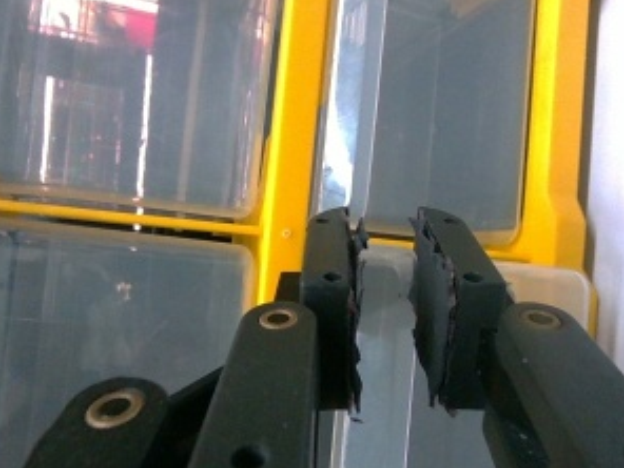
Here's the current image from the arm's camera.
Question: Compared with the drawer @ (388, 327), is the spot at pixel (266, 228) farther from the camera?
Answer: Yes.

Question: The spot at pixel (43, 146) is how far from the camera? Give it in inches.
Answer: Approximately 5 inches.

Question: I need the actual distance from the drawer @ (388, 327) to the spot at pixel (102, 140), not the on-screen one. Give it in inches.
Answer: Approximately 3 inches.

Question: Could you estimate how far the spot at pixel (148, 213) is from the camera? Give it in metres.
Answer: Approximately 0.12 metres.

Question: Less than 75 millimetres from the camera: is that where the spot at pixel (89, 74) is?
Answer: No.

